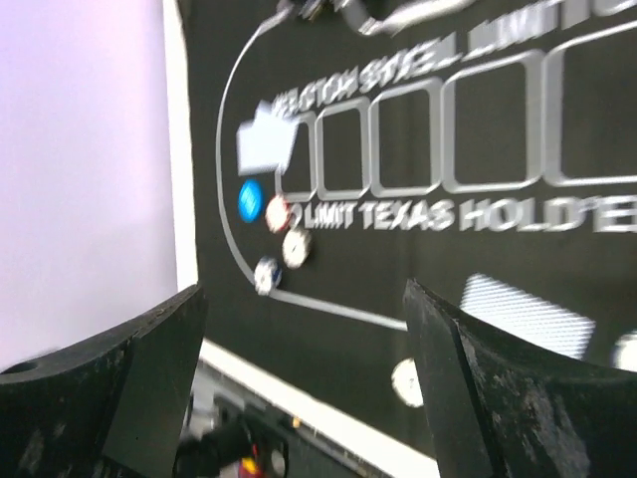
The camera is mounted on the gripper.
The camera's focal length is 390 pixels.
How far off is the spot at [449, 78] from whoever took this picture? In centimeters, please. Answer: The depth is 31.8 cm.
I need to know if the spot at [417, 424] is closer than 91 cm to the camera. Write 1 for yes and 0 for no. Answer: 1
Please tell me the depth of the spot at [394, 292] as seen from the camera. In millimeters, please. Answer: 377 mm or so.
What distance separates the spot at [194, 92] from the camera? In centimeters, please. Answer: The camera is 64.3 cm from the spot at [194, 92].
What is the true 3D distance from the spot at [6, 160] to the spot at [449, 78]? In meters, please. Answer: Estimated: 0.665 m.
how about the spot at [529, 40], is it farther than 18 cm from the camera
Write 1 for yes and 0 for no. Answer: 1
